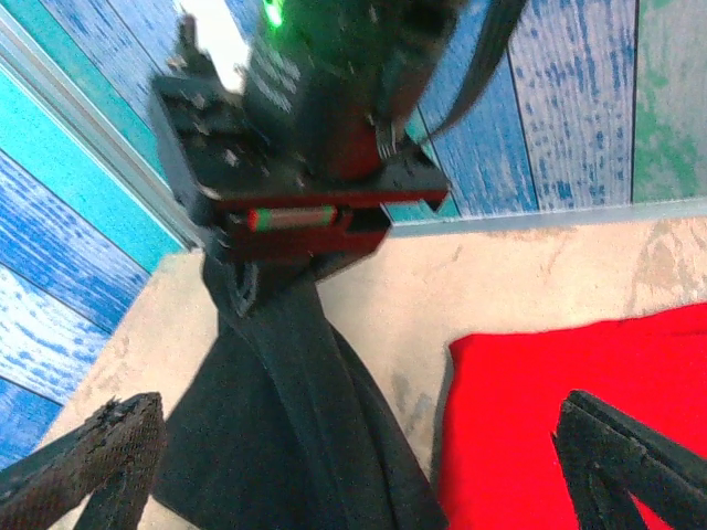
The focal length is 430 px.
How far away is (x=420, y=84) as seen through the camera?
120mm

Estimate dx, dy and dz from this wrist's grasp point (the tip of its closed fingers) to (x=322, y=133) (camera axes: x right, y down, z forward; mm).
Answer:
(-10, -72, 30)

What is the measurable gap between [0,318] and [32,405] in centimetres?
10.2

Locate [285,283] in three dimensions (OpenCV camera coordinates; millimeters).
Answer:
(-28, 7, 171)

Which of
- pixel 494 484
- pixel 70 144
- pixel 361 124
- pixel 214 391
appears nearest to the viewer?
pixel 361 124

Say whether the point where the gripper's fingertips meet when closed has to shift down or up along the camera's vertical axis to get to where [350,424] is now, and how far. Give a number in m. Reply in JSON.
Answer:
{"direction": "down", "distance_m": 0.032}

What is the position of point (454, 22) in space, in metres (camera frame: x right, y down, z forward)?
(0.026, -0.064, 0.112)

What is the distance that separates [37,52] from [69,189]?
14.7 centimetres

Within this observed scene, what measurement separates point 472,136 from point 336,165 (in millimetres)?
289

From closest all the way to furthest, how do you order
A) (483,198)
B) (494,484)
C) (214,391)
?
1. (494,484)
2. (214,391)
3. (483,198)

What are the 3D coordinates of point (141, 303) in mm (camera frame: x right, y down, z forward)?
(-273, 48, 548)

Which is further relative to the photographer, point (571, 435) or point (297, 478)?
point (297, 478)

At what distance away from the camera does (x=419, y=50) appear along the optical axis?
0.366ft

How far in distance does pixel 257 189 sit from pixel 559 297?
0.880 ft

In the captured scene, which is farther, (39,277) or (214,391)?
(39,277)

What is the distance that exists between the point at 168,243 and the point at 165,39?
0.298 m

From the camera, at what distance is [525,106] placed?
1.150 feet

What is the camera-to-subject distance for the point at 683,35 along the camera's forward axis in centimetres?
28.1

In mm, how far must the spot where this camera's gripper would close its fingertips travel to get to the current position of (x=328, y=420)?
87

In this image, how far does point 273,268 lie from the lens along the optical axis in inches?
6.00

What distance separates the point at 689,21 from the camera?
0.274 meters

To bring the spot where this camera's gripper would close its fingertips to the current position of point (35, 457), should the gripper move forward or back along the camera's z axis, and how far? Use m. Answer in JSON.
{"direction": "back", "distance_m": 0.030}

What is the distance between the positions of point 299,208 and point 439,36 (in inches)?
2.44

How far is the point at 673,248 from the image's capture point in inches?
12.08

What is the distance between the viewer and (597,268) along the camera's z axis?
32.1cm

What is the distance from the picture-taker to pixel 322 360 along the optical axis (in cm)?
17.8

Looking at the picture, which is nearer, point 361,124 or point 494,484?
point 361,124
